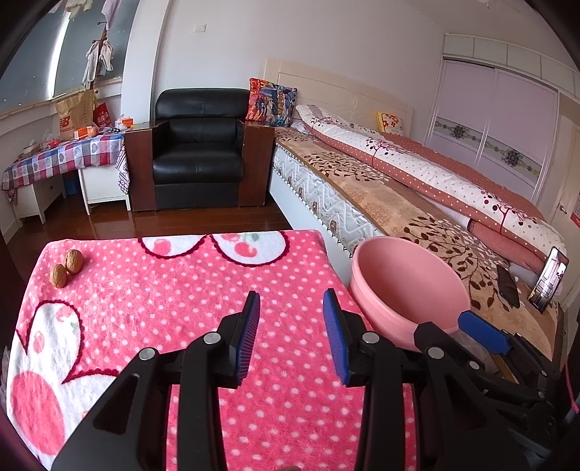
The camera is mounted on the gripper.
Give me the depth of the spot at column 410, row 116. 2092 millimetres.
which one is more distant the spot at column 359, row 87 or the spot at column 468, row 332 The spot at column 359, row 87.
camera to the spot at column 337, row 261 distance pls 769 millimetres.
Tell me if the spot at column 458, row 254 is nearer to the camera than 600 millimetres. Yes or no? Yes.
Where along the depth axis is the spot at column 260, row 131, counting from the camera? 1164 millimetres.
